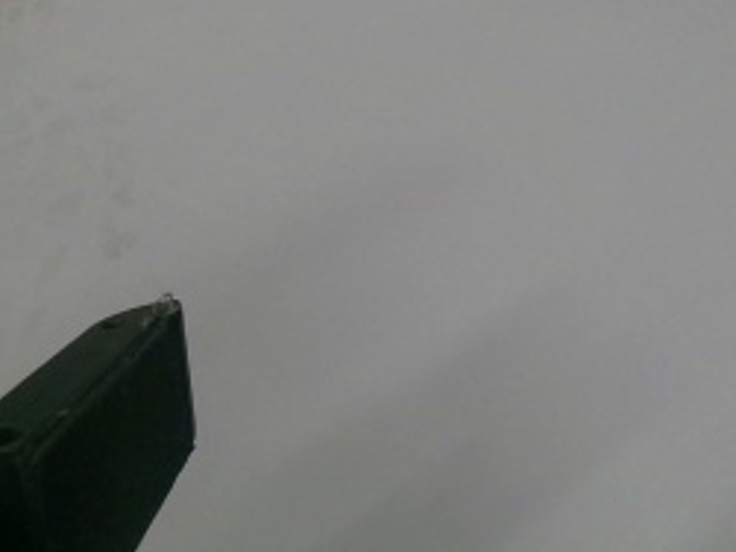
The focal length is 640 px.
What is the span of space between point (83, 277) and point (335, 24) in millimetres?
153

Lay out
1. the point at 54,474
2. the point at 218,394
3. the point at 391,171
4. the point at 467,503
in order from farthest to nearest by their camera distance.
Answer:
the point at 391,171
the point at 218,394
the point at 467,503
the point at 54,474

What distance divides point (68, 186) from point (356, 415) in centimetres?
14.3

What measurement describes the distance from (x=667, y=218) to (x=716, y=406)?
0.067 metres

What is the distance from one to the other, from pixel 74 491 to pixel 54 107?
0.783 feet

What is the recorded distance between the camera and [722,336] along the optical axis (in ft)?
0.593

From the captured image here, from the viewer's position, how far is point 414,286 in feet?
0.661

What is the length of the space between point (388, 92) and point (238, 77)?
64 mm

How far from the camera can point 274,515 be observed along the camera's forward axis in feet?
0.539

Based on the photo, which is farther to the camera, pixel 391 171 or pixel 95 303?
pixel 391 171

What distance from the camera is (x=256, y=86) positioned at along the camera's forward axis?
10.40 inches

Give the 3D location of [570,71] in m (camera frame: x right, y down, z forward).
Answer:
(0.082, -0.082, 0.253)

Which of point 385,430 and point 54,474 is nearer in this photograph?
point 54,474

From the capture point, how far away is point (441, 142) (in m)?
0.237

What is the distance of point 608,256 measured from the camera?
0.201 m

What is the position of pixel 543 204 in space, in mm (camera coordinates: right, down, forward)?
(60, -24, 215)

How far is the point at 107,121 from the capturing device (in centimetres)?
26.0

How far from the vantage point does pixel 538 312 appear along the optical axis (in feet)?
0.628

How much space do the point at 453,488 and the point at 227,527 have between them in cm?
5.9

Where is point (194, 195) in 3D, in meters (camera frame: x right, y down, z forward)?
(-0.062, -0.029, 0.232)

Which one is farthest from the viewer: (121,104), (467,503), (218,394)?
(121,104)

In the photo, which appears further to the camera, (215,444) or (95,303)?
(95,303)

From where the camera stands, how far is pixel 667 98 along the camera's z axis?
0.240 m
